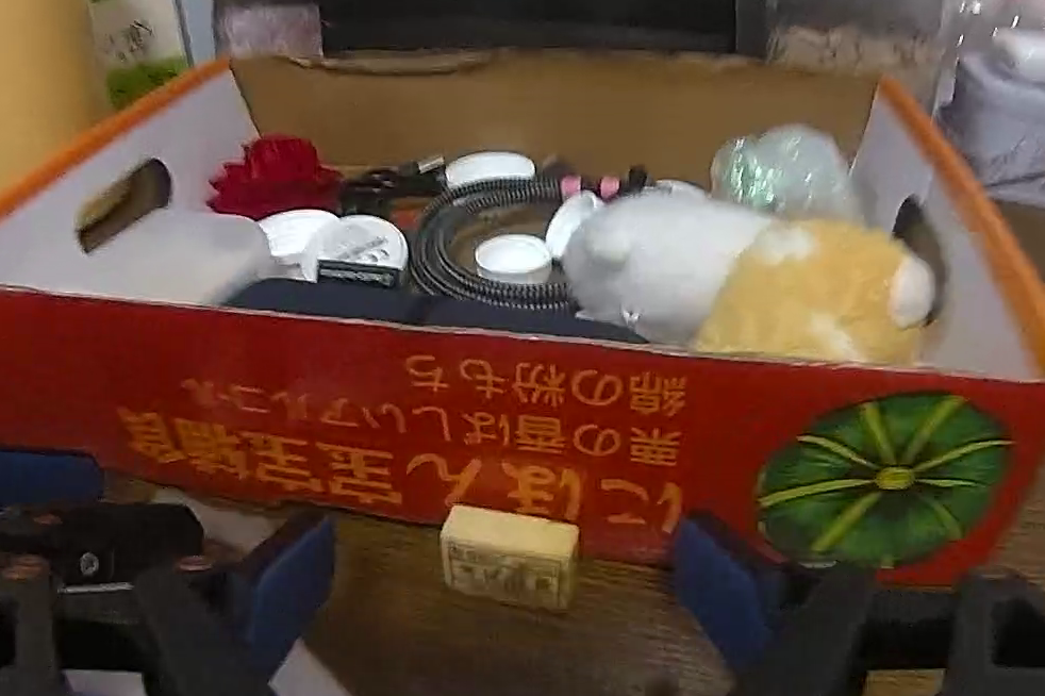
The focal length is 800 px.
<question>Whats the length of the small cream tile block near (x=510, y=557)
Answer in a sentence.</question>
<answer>The estimated length of the small cream tile block near (x=510, y=557) is 32 millimetres.</answer>
